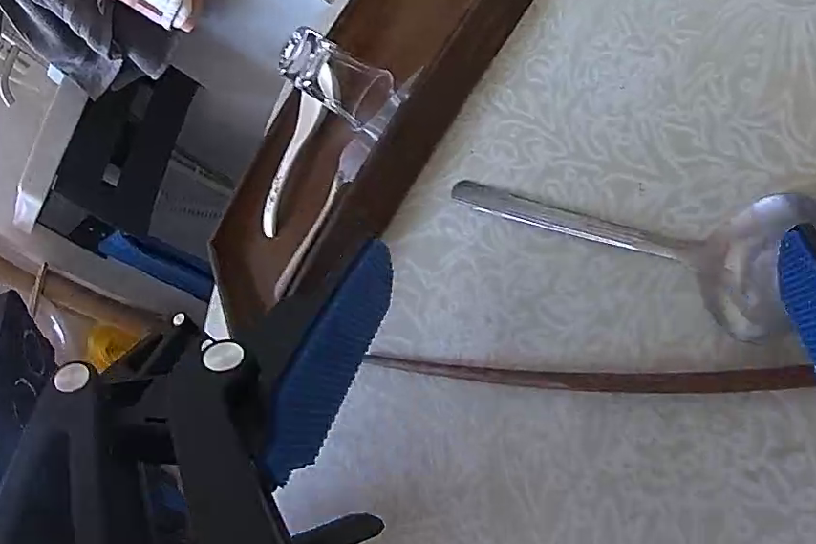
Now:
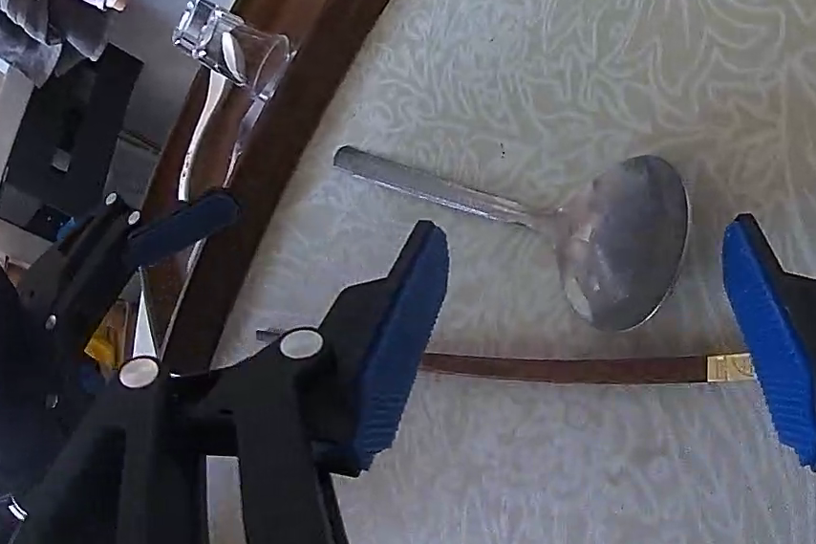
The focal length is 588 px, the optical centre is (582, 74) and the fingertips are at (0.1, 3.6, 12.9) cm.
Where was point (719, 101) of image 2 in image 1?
out of view
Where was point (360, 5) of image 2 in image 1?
[478, 47]
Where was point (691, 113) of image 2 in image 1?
out of view
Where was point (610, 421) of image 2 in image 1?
[750, 424]
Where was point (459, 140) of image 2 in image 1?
[593, 178]
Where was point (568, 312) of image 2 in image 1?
[713, 331]
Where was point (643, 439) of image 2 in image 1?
[781, 439]
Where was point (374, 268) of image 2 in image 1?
[501, 298]
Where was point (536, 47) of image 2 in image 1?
[669, 96]
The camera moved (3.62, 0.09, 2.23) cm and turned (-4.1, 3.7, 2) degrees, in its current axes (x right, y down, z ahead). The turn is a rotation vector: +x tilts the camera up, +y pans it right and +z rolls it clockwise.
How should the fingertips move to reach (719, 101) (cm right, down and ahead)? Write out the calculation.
In image 1: out of view, so can't triangulate
Depth ≈ 15.9 cm
Right of the camera = (x − centre x) × depth / focal length = (719 − 582) × 15.9 / 588 = 3.7 cm
Down from the camera = (y − centre y) × depth / focal length = (101 − 74) × 15.9 / 588 = 0.7 cm
From the fingertips = (right, down, depth) − fingertips = (3.7, 0.7, 15.9) − (0.1, 3.6, 12.9) = (3.6, -2.9, 3.0) cm
Between the fingers? no
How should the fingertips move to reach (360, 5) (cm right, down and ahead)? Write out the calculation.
In image 1: (478, 47)
Lens distortion: too large to triangulate
Depth ≈ 28.4 cm
Right of the camera ≈ -11.3 cm
Down from the camera ≈ -3.6 cm
From the fingertips = (right, down, depth) − fingertips = (-11.3, -3.6, 28.4) − (0.1, 3.6, 12.9) = (-11.4, -7.2, 15.5) cm
Between the fingers? no
